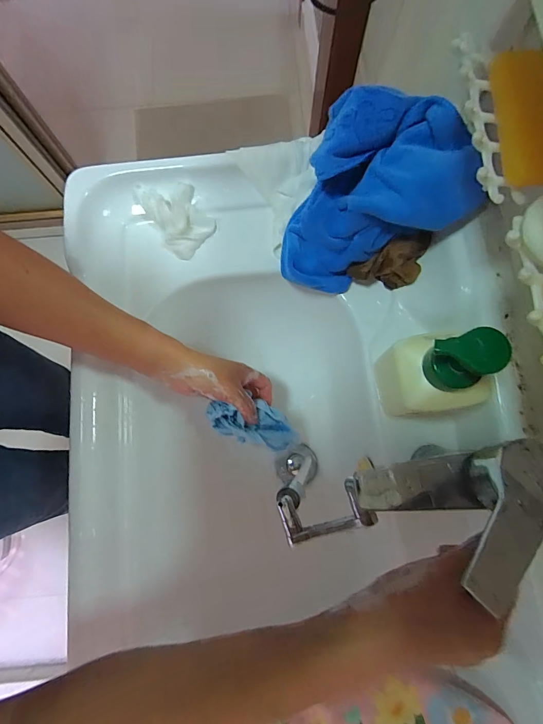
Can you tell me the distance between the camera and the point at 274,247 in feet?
1.57

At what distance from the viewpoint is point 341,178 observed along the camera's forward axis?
40.5 centimetres

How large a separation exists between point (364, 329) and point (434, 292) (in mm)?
91

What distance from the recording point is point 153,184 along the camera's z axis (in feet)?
1.53

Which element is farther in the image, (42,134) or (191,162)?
(42,134)

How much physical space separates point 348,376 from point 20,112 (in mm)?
1067

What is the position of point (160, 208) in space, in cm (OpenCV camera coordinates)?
(-14.1, -19.5, 46.0)

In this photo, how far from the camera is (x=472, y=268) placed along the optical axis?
1.308 feet

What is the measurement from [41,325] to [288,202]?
12.72 inches

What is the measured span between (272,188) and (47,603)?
1.42 m

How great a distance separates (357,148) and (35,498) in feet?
2.27

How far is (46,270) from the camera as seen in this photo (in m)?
0.33

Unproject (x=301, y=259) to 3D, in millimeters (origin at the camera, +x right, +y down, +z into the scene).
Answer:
(37, -126, 445)

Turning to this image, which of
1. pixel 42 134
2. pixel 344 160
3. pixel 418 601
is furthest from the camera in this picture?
pixel 42 134

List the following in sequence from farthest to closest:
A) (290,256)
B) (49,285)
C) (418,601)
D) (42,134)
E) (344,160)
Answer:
(42,134)
(290,256)
(344,160)
(49,285)
(418,601)

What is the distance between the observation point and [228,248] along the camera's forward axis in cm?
48.5

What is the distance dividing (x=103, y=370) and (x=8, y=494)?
0.993ft

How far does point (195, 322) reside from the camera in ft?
1.74

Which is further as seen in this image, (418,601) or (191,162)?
(191,162)

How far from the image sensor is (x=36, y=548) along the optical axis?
47.04 inches

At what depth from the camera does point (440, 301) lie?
1.384 ft

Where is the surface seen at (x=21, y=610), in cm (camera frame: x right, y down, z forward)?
(-79.9, 79.2, 115.5)

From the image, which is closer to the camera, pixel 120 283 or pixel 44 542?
pixel 120 283
